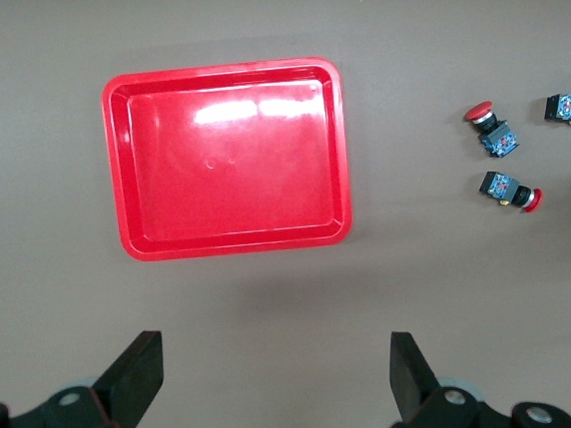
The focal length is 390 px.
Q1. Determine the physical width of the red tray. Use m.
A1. 0.330

